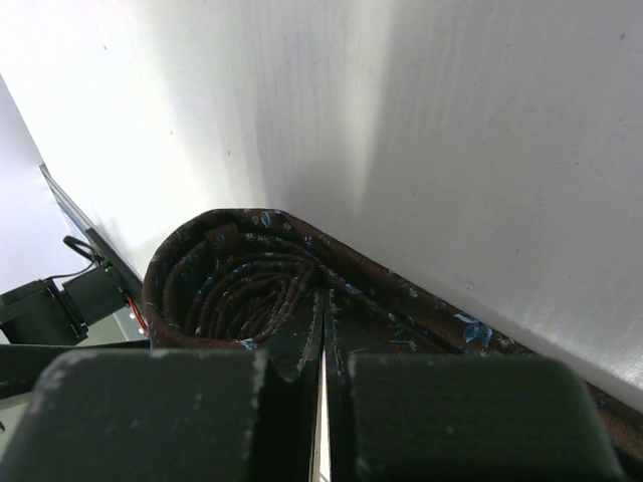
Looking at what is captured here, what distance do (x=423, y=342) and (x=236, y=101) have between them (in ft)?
0.402

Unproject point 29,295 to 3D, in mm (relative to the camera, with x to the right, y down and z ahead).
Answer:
(-327, 45, 430)

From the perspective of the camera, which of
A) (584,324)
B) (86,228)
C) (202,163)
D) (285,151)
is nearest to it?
(584,324)

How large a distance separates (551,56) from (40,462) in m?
0.100

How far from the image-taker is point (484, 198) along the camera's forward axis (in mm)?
103

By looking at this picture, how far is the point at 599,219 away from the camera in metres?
0.085

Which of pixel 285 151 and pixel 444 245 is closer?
pixel 444 245

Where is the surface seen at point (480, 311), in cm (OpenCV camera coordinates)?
(4.8, 1.8, 12.1)

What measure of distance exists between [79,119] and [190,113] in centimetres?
21.7

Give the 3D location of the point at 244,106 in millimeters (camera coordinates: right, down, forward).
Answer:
(-34, -62, 163)

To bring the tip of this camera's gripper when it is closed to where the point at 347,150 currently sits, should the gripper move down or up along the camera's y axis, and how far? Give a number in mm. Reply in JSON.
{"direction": "up", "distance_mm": 52}

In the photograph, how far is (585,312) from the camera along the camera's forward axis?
0.321 feet

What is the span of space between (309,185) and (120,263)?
1.368ft

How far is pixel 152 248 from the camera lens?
0.365 meters

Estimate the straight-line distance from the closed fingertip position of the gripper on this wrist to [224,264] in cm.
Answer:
4.3

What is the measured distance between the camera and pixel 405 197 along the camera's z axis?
0.404 feet

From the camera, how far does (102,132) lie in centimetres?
31.1

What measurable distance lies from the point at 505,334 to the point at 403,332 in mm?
32

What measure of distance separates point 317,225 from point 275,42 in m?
0.070

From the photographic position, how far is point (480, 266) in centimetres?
11.4

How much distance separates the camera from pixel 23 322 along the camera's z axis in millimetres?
420

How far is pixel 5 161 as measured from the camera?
0.613m

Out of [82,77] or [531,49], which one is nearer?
[531,49]

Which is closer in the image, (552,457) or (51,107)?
(552,457)

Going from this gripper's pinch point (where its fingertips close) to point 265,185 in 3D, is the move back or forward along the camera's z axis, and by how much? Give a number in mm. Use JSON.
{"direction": "forward", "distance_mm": 30}

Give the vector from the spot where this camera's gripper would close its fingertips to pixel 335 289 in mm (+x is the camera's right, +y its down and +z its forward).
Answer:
(5, -3, 0)

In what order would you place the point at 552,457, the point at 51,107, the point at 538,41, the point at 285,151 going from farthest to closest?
1. the point at 51,107
2. the point at 285,151
3. the point at 538,41
4. the point at 552,457
